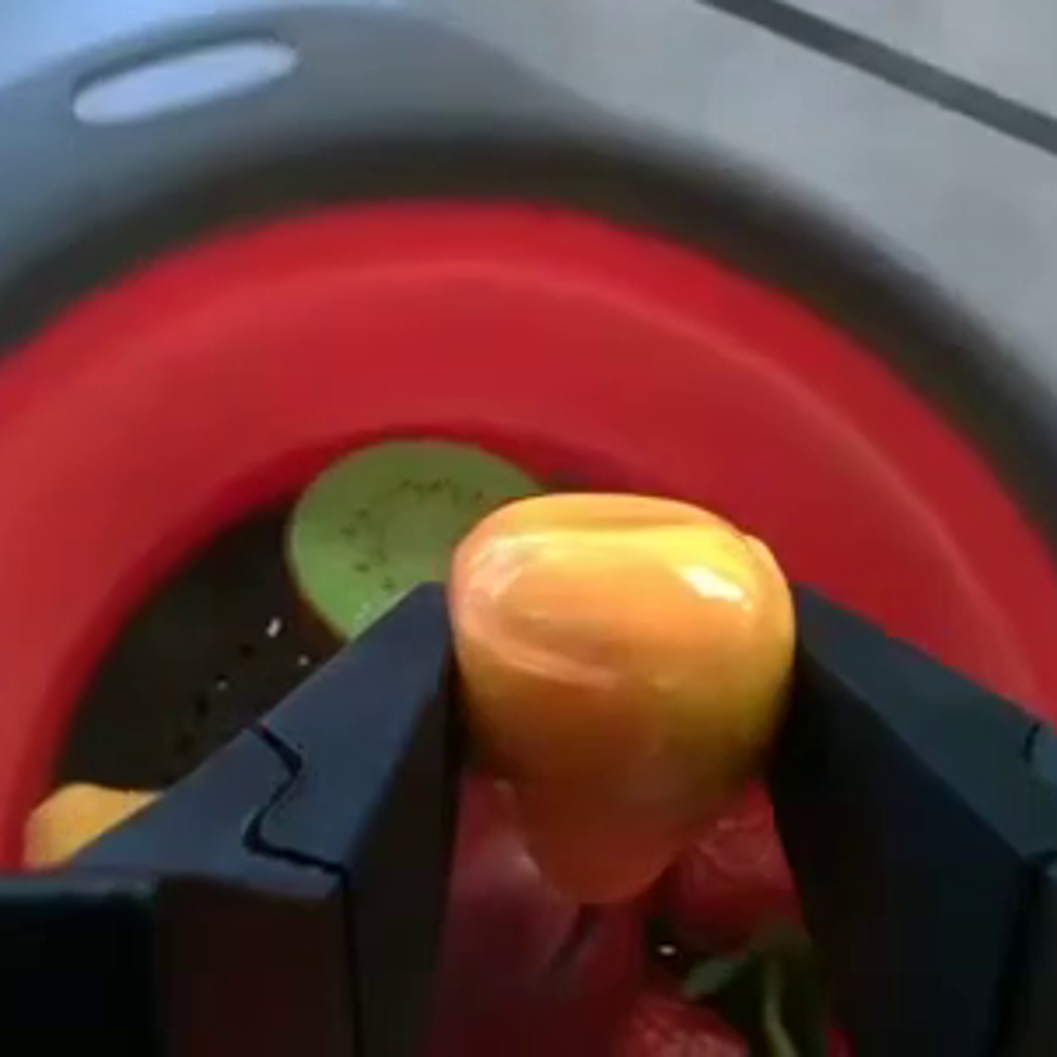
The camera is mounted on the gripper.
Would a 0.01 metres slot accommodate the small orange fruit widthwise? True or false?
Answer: false
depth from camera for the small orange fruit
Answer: About 0.09 metres from the camera.
